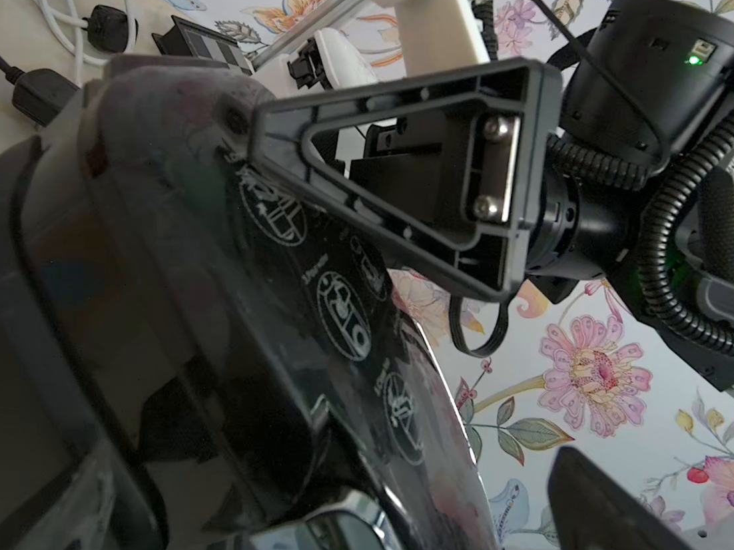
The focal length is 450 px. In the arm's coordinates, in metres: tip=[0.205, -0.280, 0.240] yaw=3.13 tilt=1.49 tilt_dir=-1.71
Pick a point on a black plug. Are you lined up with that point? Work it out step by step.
Black plug: at (43, 90)
Spot straight below the gripper: left of the image
Error right in the image ≈ -0.102 m, ignoring height (the point only appears right of the landing spot because of the viewpoint)
Error up in the image ≈ 0.272 m
Image right, in the arm's axes = (cos(yaw), sin(yaw)) = (cos(3.13), sin(3.13)) = (-1.000, 0.012)
Image up, in the arm's axes = (-sin(yaw), cos(yaw)) = (-0.012, -1.000)
Move = error right · image right + error up · image up = -0.102 · (-1.000, 0.012) + 0.272 · (-0.012, -1.000) = (0.099, -0.273) m
Goal = tip + move = (0.205, -0.280) + (0.099, -0.273) = (0.304, -0.553) m
Distance to move = √(0.099² + (-0.273)²) = 0.290 m
Lined up (within 0.02 m)? 0.290 ≥ 0.02, so no
